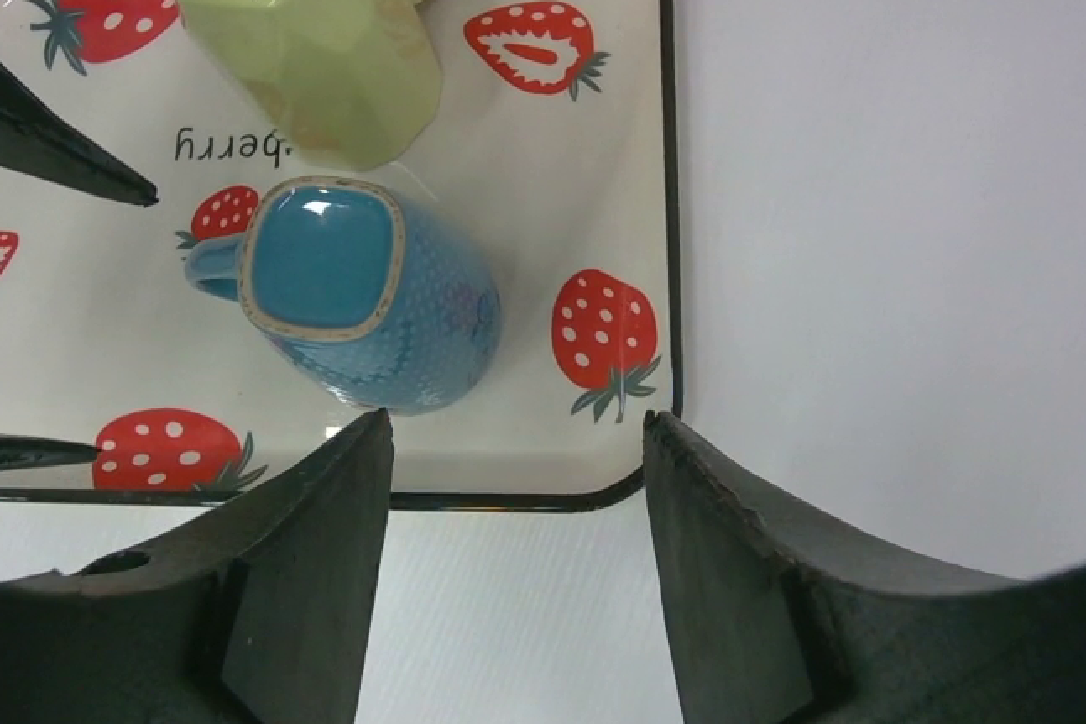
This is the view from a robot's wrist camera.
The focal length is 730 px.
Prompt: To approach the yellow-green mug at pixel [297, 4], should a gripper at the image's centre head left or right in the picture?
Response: Left.

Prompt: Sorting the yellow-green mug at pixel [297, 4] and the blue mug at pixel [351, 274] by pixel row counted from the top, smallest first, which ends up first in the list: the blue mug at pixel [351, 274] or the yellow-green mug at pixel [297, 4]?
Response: The yellow-green mug.

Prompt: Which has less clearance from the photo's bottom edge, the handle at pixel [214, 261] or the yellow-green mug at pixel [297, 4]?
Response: The handle.

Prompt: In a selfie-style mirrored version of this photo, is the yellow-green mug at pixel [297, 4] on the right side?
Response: Yes.

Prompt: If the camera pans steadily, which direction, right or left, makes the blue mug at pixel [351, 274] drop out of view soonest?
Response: Right.

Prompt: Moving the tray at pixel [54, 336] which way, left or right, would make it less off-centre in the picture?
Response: Right.

